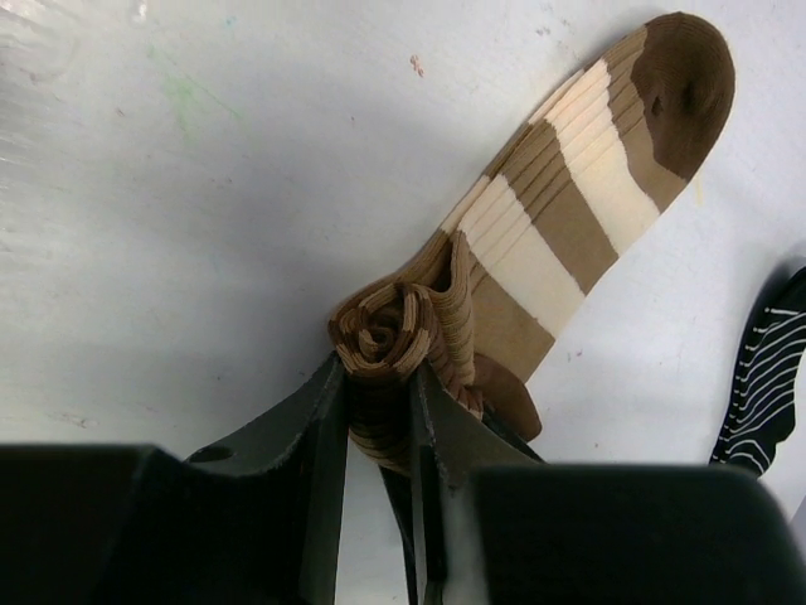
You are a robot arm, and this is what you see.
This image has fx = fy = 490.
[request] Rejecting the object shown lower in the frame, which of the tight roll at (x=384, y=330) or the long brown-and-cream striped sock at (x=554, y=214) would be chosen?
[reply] The long brown-and-cream striped sock
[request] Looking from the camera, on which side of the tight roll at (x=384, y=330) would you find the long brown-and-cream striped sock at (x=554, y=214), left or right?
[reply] Right
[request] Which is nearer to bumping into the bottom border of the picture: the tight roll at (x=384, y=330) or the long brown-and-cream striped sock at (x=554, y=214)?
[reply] The tight roll
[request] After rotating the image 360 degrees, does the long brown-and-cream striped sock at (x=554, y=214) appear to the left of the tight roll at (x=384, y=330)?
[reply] No
